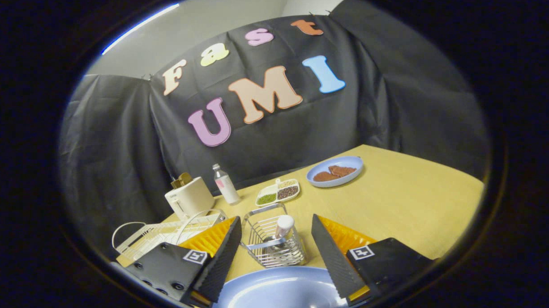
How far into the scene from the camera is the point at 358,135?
70.8 cm

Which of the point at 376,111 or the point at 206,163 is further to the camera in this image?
the point at 206,163

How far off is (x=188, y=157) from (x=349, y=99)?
109.4 centimetres

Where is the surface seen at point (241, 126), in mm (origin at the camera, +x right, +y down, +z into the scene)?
(-197, -187, 843)

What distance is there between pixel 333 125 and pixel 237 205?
65.6cm

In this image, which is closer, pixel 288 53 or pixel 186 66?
pixel 288 53

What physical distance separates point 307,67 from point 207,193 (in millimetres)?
946

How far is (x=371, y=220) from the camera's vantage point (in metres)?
0.209

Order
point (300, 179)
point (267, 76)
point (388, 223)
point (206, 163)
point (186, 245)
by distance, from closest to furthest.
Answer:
point (186, 245) < point (388, 223) < point (300, 179) < point (267, 76) < point (206, 163)

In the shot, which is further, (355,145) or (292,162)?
(292,162)

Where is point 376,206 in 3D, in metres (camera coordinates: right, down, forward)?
(0.219, 0.127, 0.239)

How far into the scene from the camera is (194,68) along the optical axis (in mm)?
785

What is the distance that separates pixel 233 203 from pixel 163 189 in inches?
24.29

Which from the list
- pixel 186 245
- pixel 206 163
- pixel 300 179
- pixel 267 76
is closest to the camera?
pixel 186 245

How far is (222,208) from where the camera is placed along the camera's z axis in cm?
52.8

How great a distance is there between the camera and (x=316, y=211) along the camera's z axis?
318mm

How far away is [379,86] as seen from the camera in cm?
61.1

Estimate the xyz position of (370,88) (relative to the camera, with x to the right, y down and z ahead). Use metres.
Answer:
(0.551, -0.450, 0.638)

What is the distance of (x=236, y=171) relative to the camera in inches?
35.79

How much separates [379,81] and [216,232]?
1031 mm

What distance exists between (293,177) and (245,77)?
2.369 ft

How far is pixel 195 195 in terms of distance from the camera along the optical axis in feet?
1.632

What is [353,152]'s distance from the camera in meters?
0.657
